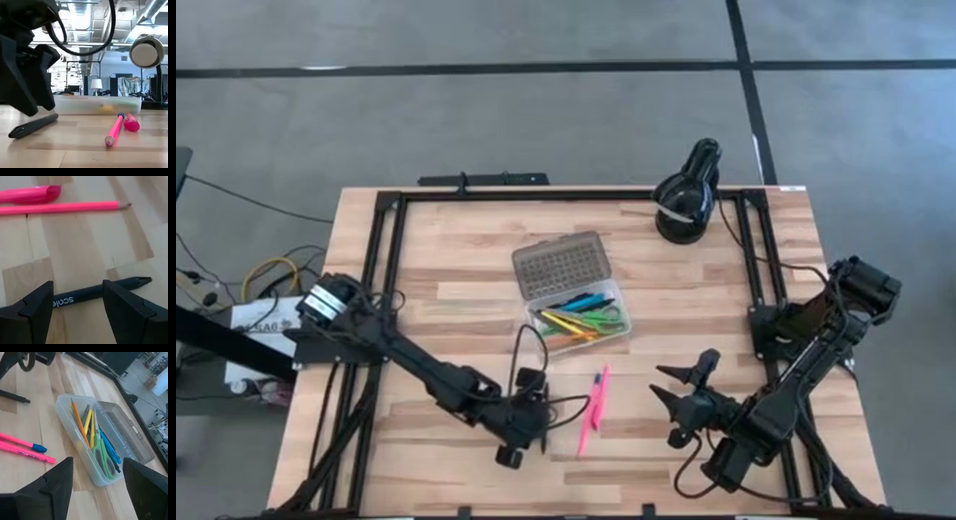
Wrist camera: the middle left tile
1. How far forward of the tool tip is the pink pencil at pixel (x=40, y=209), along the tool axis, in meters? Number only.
0.059
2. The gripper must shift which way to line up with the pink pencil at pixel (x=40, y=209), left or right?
left
